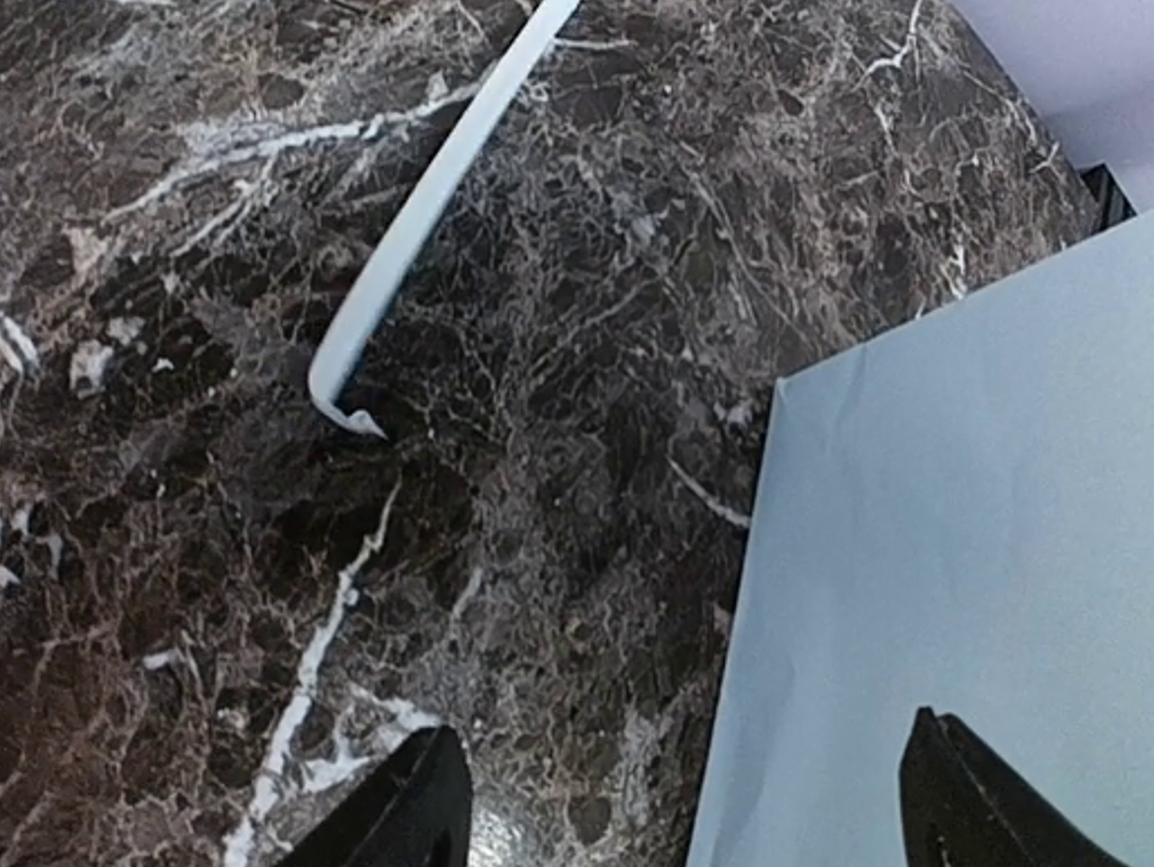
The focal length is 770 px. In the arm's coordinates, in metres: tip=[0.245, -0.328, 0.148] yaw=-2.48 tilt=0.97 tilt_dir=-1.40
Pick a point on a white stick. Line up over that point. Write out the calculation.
White stick: at (411, 227)
Where the gripper would land: (419, 702)
Offset right in the image ~ -0.017 m
Offset up in the image ~ 0.145 m
Image right, in the arm's axes = (cos(yaw), sin(yaw)) = (cos(-2.48), sin(-2.48)) = (-0.789, -0.614)
Image up, in the arm's axes = (-sin(yaw), cos(yaw)) = (0.614, -0.789)
Move = offset right * image right + offset up * image up = -0.017 * (-0.789, -0.614) + 0.145 * (0.614, -0.789) = (0.102, -0.104) m
New position = tip + move = (0.245, -0.328) + (0.102, -0.104) = (0.347, -0.432) m
Distance to move = sqrt(0.102**2 + (-0.104)**2) = 0.146 m
Lined up before the move (within 0.02 m)? 0.146 >= 0.02, so no
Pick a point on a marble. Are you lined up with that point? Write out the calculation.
Marble: at (766, 156)
Where the gripper would land: (419, 702)
Offset right in the image ~ 0.137 m
Offset up in the image ~ 0.237 m
Image right, in the arm's axes = (cos(yaw), sin(yaw)) = (cos(-2.48), sin(-2.48)) = (-0.789, -0.614)
Image up, in the arm's axes = (-sin(yaw), cos(yaw)) = (0.614, -0.789)
Move = offset right * image right + offset up * image up = 0.137 * (-0.789, -0.614) + 0.237 * (0.614, -0.789) = (0.037, -0.271) m
New position = tip + move = (0.245, -0.328) + (0.037, -0.271) = (0.282, -0.599) m
Distance to move = sqrt(0.037**2 + (-0.271)**2) = 0.274 m
Lined up (within 0.02 m)? 0.274 >= 0.02, so no
